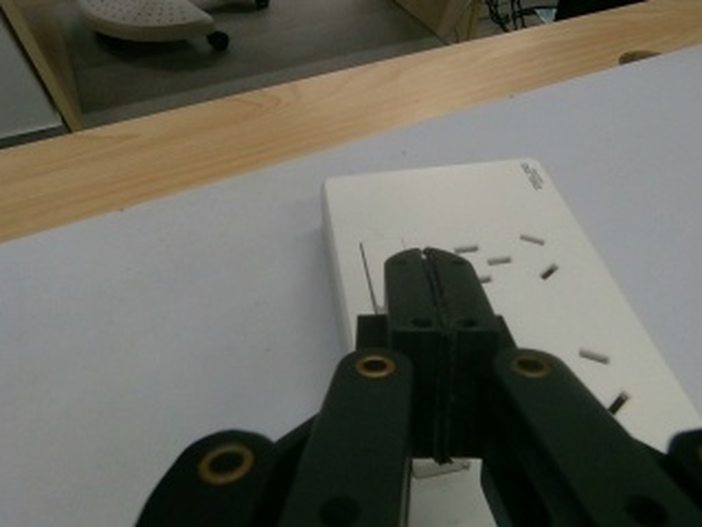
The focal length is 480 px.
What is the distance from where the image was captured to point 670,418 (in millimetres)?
118

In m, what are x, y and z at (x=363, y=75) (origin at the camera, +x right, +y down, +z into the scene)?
(0.008, -0.122, 0.309)

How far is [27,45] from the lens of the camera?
1048mm

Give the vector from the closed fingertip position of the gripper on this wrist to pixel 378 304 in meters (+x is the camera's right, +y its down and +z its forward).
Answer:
(-0.008, 0.003, 0.013)

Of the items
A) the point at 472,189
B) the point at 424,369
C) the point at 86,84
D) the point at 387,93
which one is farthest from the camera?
the point at 86,84

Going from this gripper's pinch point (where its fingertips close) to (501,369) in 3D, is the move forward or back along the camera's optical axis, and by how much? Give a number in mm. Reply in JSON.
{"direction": "back", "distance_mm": 42}

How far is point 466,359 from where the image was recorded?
0.256 feet

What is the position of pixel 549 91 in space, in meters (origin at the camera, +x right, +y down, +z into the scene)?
(0.111, -0.096, 0.259)

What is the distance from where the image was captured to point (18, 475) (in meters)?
0.137

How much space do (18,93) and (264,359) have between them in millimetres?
1251

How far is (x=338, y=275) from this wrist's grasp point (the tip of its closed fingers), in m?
0.042

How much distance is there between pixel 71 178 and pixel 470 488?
23.9cm

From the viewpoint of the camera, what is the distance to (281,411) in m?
0.147

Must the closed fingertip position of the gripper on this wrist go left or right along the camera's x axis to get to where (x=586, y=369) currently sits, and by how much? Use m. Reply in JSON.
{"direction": "right", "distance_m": 0.049}

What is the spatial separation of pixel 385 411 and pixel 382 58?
1.623 meters

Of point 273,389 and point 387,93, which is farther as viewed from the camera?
point 387,93

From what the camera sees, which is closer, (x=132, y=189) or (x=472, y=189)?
(x=472, y=189)

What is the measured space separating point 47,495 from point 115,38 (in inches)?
71.62

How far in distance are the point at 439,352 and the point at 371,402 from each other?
0.020m

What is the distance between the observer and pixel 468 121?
242 millimetres

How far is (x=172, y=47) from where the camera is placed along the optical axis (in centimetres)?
157.1

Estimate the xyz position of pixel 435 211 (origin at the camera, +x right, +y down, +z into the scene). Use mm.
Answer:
(30, -18, 166)

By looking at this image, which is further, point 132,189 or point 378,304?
point 132,189

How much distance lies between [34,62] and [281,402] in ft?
4.095

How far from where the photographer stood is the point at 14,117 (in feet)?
3.723

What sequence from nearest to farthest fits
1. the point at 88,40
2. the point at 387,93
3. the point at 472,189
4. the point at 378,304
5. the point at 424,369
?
1. the point at 424,369
2. the point at 378,304
3. the point at 472,189
4. the point at 387,93
5. the point at 88,40

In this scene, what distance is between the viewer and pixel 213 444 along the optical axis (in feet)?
0.202
